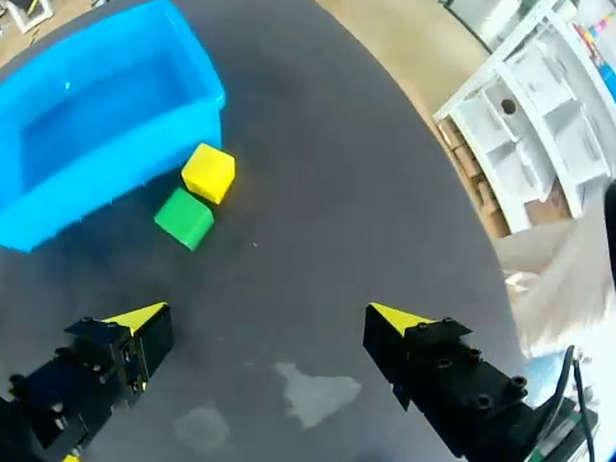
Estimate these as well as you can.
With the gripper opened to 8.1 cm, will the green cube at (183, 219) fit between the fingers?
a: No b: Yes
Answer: b
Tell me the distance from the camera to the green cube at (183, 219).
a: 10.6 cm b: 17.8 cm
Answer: b
